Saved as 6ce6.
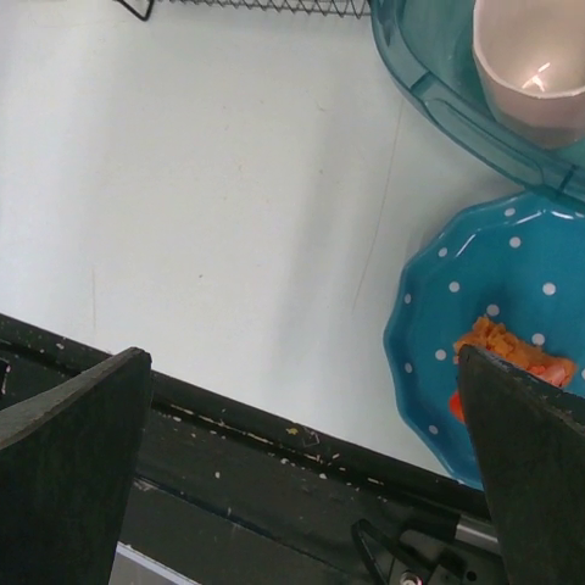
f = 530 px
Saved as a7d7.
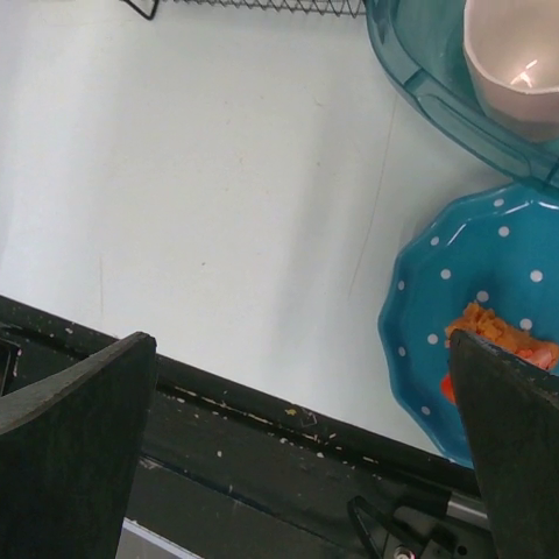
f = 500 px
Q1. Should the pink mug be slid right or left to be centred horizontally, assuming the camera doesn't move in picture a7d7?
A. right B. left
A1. B.

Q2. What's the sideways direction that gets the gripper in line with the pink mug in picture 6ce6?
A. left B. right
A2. B.

